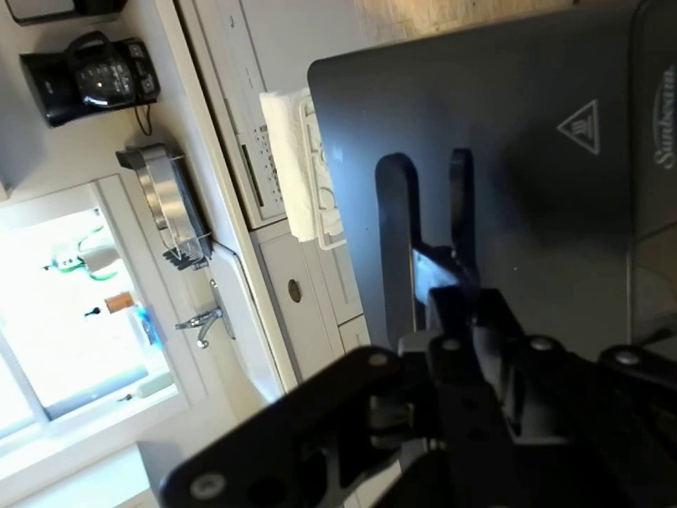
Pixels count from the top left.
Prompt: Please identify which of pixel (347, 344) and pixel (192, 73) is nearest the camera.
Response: Pixel (192, 73)

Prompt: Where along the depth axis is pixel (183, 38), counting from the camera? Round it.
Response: 4 ft

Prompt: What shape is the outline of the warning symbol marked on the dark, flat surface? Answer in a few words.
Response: A triangle

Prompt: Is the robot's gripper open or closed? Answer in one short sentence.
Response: The gripper is open, with a gap between its two fingers.

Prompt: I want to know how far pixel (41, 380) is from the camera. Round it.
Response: 6 ft

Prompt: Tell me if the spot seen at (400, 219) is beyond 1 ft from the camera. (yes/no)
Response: No

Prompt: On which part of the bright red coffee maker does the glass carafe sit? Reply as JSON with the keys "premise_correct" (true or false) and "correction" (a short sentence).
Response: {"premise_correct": false, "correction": "The coffee maker is black, not bright red."}

